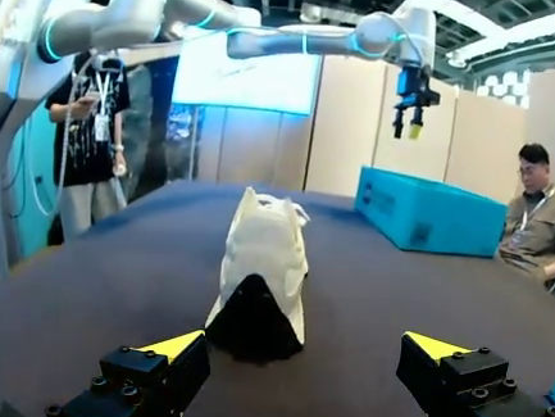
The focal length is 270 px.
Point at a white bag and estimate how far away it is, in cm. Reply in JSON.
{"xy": [259, 271], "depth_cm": 19.4}
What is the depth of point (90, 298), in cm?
22.9
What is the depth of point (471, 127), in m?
2.099
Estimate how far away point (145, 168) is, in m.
2.042
